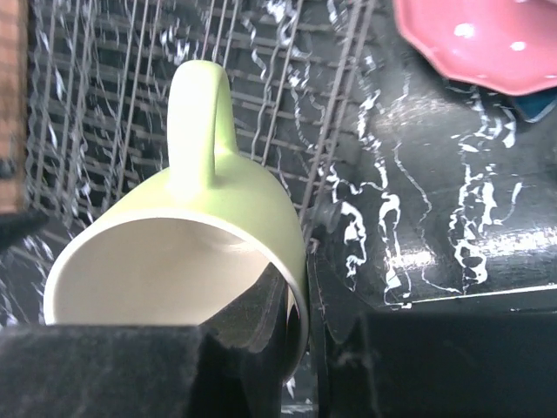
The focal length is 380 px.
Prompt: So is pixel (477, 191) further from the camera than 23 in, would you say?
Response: no

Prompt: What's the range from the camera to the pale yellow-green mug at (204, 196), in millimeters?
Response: The z-distance from the camera to the pale yellow-green mug at (204, 196) is 113 mm.

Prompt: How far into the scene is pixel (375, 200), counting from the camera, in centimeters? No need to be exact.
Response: From the viewpoint of this photo, pixel (375, 200) is 37 cm away.

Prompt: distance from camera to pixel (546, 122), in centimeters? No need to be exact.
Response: From the lens, pixel (546, 122) is about 30 cm away.

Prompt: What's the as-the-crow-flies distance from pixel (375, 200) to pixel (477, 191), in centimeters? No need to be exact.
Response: Measured point to point, pixel (375, 200) and pixel (477, 191) are 9 cm apart.

